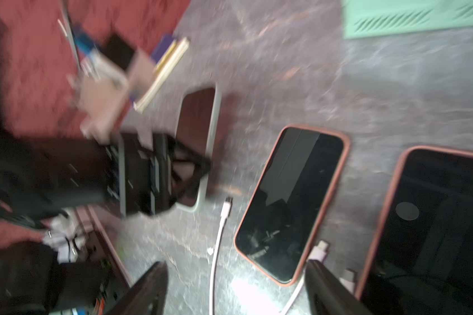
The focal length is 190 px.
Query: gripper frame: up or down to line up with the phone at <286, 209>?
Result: down
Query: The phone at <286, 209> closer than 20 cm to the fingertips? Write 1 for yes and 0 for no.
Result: 1
